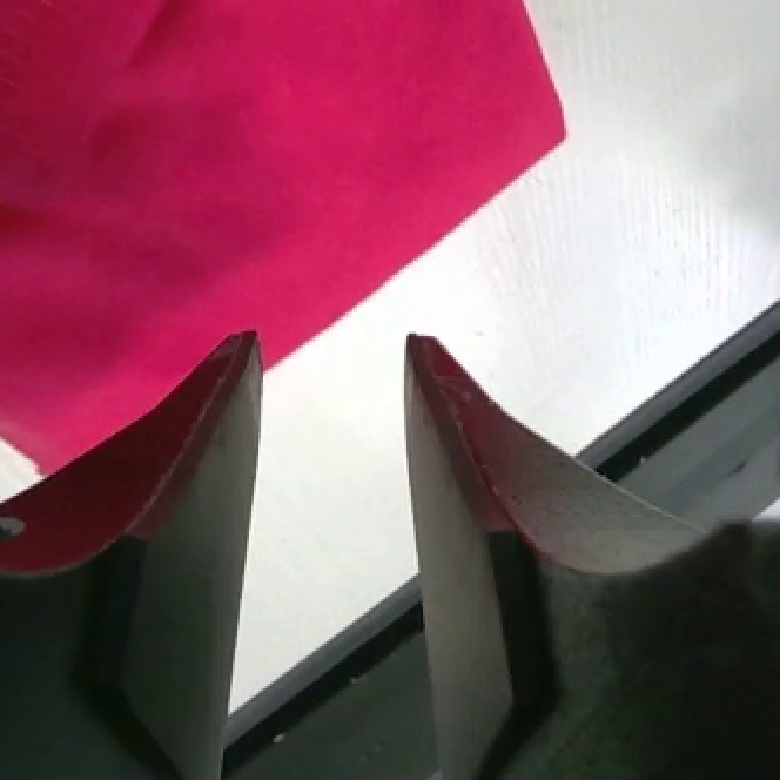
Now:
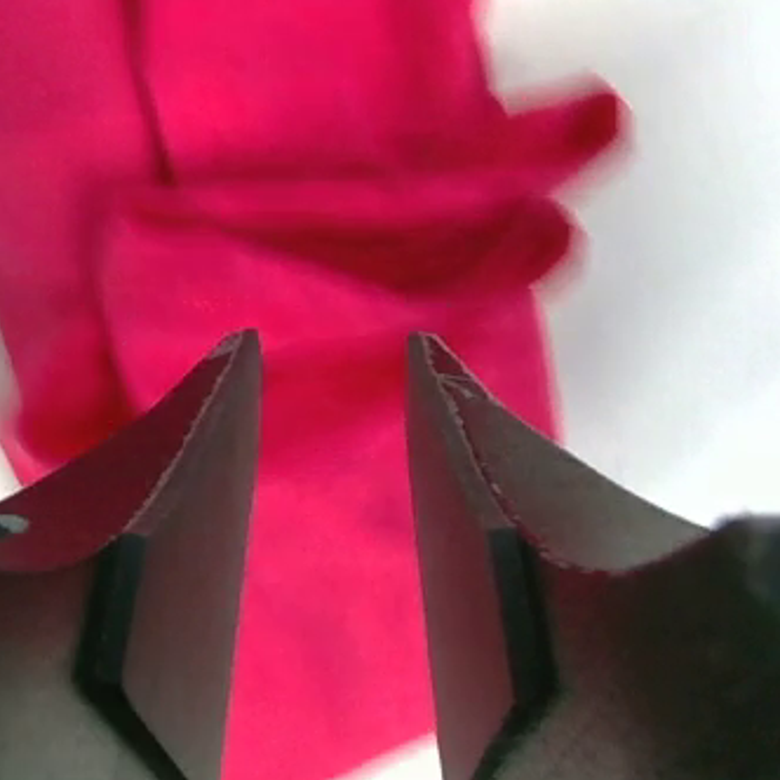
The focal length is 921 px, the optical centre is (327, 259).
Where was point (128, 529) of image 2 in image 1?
on the gripper
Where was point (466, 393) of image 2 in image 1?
on the gripper
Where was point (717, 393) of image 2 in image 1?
out of view
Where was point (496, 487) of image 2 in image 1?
on the gripper
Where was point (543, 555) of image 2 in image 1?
on the gripper
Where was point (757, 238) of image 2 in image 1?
out of view
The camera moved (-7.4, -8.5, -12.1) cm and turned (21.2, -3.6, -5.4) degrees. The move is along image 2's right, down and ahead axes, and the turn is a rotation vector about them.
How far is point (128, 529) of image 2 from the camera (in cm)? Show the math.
Same point in image 1: it moves with the camera, so can't triangulate
Depth ≈ 7.7 cm
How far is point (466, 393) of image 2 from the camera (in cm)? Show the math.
Same point in image 1: it moves with the camera, so can't triangulate
Depth ≈ 11.6 cm
